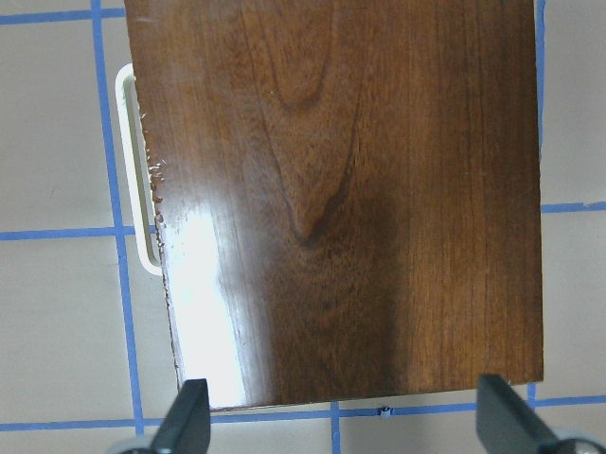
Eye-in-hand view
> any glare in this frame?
Yes, there's a bright reflection on the lower left part of the glossy brown panel.
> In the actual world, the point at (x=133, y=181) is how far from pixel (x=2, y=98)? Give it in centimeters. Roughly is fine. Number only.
27
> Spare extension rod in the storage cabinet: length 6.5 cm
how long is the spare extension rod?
The spare extension rod is 6.5 cm long.
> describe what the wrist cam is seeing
A dark brown wood-grain panel lies on a pale surface marked with a grid of blue lines. A white rounded loop or frame sticks out from under its left edge. Two dark gripper fingertips show at the bottom corners.
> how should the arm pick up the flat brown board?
Grip it by the edges, keep it level
